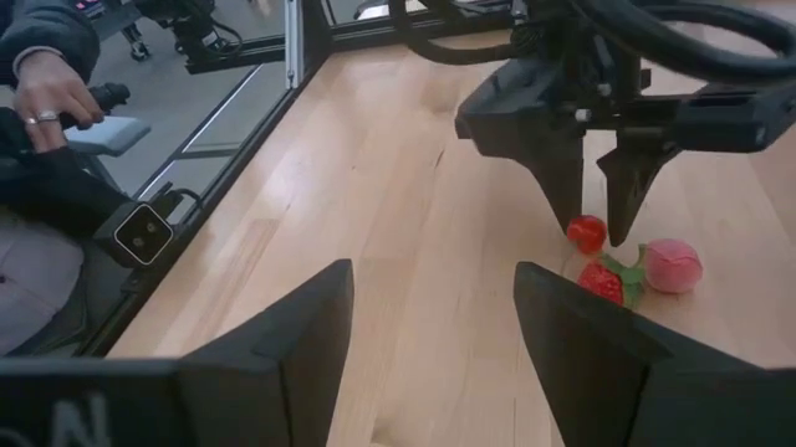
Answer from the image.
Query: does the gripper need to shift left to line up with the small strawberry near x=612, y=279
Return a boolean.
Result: False
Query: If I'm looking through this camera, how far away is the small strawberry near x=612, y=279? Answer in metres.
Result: 0.233
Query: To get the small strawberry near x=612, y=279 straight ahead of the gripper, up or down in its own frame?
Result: down
